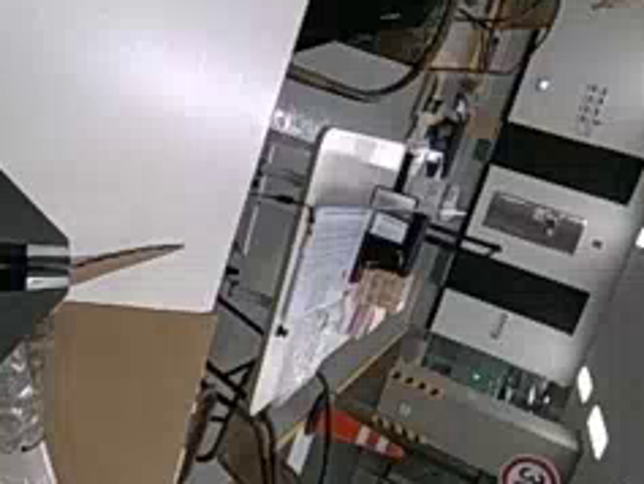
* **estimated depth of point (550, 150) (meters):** 9.29
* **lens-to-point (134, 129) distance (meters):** 0.42
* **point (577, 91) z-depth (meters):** 9.04
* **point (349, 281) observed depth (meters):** 1.54
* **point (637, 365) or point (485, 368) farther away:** point (485, 368)
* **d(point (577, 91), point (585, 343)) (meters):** 3.92
